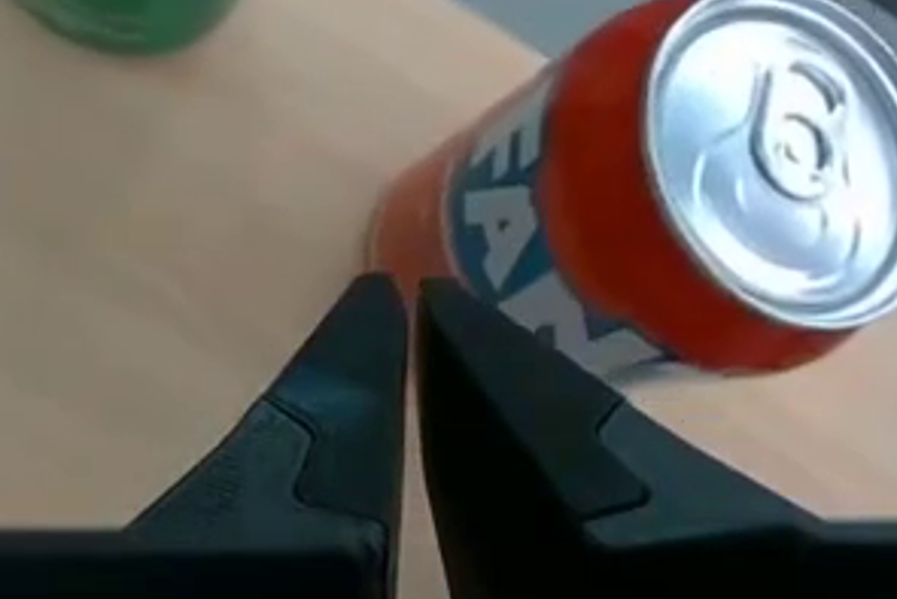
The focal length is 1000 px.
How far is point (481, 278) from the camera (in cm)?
18.6
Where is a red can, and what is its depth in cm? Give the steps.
Position in the image: (688, 202)
Edge pixels: (567, 60), (772, 368)
Size in the image = sqrt((772 - 567)^2 + (368 - 60)^2) = 370 px
Physical size: about 5.7 cm
Depth = focal length * physical size / size in the image = 1000 * 5.7 / 370 = 15.4 cm
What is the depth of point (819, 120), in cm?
15.4
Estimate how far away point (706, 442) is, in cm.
27.2
